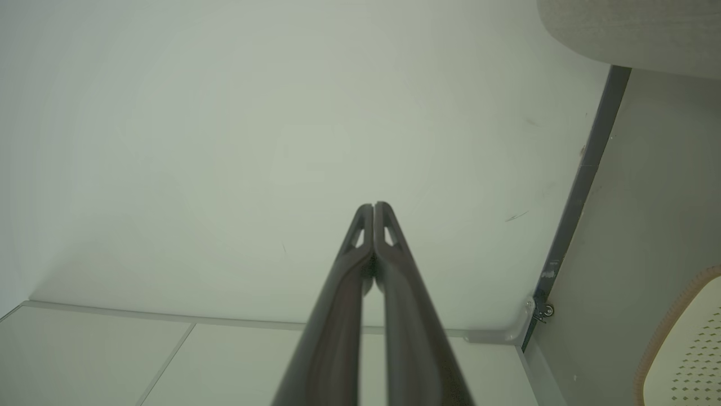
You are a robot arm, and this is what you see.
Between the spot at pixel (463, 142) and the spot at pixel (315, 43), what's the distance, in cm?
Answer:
40.8 cm.
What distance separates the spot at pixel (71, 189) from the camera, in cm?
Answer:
80.7 cm.
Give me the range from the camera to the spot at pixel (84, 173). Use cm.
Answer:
77.4 cm.
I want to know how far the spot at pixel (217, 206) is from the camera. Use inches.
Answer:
31.7 in.
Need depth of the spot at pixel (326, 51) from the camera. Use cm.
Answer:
59.9 cm.
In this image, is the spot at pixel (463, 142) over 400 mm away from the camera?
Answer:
Yep.
